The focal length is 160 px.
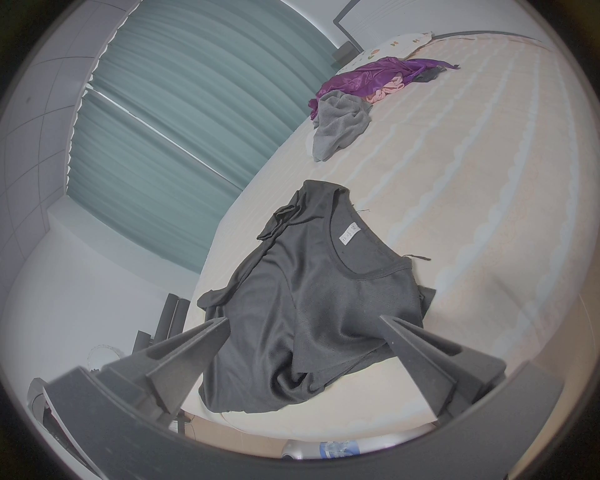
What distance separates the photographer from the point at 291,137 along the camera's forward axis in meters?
1.019

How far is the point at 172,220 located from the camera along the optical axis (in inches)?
66.24

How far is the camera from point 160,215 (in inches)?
63.00

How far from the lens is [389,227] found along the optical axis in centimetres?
18.2

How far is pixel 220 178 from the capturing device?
1.509 meters

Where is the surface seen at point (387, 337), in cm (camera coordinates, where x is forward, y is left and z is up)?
(7.9, -5.1, -5.7)

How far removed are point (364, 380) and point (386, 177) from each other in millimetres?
261

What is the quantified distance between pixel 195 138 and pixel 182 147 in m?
0.166

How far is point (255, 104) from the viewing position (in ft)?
3.742

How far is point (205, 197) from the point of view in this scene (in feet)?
5.252

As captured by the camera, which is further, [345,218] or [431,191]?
[345,218]

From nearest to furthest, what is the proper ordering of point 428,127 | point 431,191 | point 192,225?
point 431,191 < point 428,127 < point 192,225

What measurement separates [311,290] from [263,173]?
995 millimetres

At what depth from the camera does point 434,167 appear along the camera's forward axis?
0.536 feet

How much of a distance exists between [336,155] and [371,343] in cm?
39.5

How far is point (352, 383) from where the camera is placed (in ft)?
0.397

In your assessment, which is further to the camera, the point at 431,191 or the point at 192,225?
the point at 192,225

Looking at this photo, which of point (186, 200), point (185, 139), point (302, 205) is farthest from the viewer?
point (186, 200)

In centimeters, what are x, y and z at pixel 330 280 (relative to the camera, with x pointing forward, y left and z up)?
(19.9, -3.8, -5.0)

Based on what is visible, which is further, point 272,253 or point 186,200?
point 186,200

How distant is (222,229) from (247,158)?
805 millimetres

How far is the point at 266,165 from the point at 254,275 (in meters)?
1.026

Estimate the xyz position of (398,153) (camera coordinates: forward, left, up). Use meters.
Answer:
(0.220, -0.163, 0.141)
